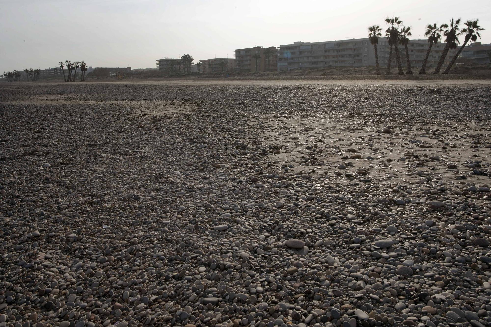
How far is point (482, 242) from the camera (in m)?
4.58
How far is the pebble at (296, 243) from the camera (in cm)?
487.1
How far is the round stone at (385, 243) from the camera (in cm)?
471.5
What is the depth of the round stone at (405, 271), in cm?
412.5
